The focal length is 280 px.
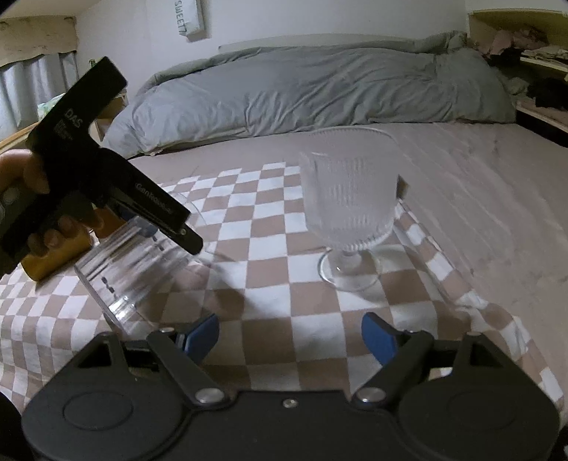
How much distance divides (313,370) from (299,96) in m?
0.97

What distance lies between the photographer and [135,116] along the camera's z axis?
93.9 cm

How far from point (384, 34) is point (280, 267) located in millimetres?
1411

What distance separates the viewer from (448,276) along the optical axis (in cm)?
28.5

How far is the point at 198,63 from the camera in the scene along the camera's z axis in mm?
1081

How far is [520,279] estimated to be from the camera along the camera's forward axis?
263 millimetres

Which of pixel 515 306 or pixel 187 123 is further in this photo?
pixel 187 123

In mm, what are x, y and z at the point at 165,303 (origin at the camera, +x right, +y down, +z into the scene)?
(-113, 67, 237)

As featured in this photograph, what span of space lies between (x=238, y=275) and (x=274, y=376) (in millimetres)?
102

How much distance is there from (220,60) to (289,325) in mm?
1280

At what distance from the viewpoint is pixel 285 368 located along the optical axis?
0.632 ft

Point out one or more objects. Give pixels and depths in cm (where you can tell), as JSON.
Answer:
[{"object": "grey duvet", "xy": [323, 91], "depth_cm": 94.9}, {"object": "cup", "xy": [135, 265]}]

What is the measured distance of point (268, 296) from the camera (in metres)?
0.23

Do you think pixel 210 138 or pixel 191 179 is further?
pixel 210 138

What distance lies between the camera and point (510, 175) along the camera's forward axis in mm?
503

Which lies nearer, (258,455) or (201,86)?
(258,455)

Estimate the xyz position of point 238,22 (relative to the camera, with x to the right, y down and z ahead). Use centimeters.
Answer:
(-22.6, -101.7, 104.7)

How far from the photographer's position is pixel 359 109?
3.070ft
